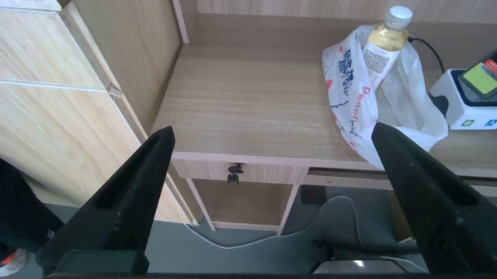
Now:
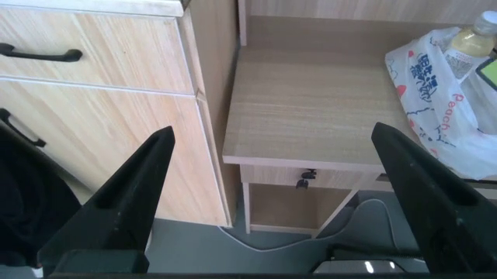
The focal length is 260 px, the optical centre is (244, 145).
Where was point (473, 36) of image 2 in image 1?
[385, 30]
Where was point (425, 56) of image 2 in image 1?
[349, 50]
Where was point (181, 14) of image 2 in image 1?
[59, 8]
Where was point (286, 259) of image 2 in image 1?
[250, 256]
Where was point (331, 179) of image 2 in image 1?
[264, 173]
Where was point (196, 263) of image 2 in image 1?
[161, 260]
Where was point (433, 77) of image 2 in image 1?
[351, 71]
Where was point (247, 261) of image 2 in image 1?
[211, 258]
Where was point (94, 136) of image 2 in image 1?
[29, 132]
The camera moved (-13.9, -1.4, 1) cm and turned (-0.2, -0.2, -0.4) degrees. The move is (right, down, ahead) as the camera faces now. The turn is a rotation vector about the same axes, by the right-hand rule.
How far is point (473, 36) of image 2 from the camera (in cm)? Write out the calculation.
Match in image 1: (385, 30)
Lens distortion: small
Corrected for the turn = (385, 30) rotated by (0.2, 0.2, 0.4) degrees = (387, 30)
Shift in x = 387 - 473 = -86 px
Pixels from centre = 387 - 244 = 143 px
Depth = (focal length * move right - pixels from centre * move ahead) / shift = (260 * (-13.9) - 143 * 1) / (-86) = (-3614 - 143) / (-86) = -3757 / (-86) = 43.7 cm
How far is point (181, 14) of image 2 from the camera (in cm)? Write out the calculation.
Match in image 1: (59, 8)
Lens distortion: small
Corrected for the turn = (59, 8) rotated by (0.2, 0.2, 0.4) degrees = (61, 6)
Shift in x = 61 - 181 = -120 px
Pixels from centre = 61 - 244 = -183 px
Depth = (focal length * move right - pixels from centre * move ahead) / shift = (260 * (-13.9) - (-183) * 1) / (-120) = (-3614 - (-183)) / (-120) = -3431 / (-120) = 28.6 cm
